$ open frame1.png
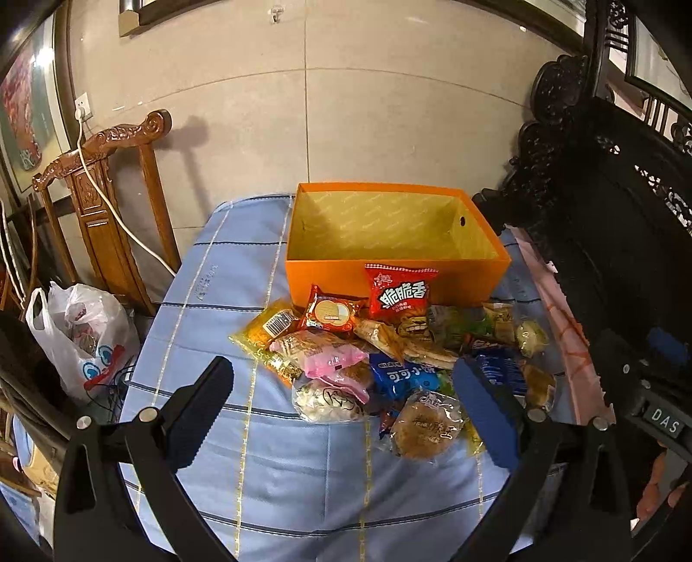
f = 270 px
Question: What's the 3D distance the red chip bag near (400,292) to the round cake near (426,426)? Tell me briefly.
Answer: That's roughly 168 mm.

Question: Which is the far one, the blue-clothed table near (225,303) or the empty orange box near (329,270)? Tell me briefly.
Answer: the blue-clothed table

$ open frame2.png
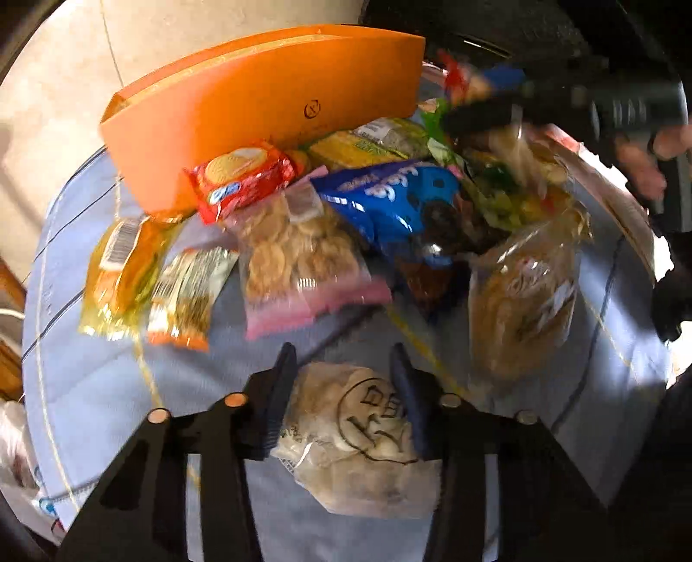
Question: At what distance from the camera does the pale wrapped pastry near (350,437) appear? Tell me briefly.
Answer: That's 84 mm.

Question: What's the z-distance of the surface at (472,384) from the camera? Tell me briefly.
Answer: It's roughly 129 mm from the lens.

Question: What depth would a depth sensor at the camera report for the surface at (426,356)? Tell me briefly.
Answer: The surface at (426,356) sits about 138 mm away.

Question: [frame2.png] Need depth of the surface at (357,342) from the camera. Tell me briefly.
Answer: It's about 141 mm away.

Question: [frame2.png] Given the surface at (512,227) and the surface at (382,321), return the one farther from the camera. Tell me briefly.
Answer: Farther: the surface at (512,227)

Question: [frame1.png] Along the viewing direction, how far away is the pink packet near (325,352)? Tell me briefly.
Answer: Approximately 288 mm.

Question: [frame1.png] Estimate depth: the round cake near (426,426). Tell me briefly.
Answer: Depth: 261 mm.

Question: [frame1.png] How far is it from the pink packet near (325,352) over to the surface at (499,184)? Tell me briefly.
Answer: That's roughly 580 mm.

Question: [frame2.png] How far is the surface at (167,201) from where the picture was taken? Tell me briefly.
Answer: It's roughly 171 mm from the lens.

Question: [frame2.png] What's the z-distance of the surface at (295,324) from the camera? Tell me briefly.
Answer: 141 mm, roughly.

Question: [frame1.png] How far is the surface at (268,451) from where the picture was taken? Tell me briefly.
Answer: The depth is 274 mm.

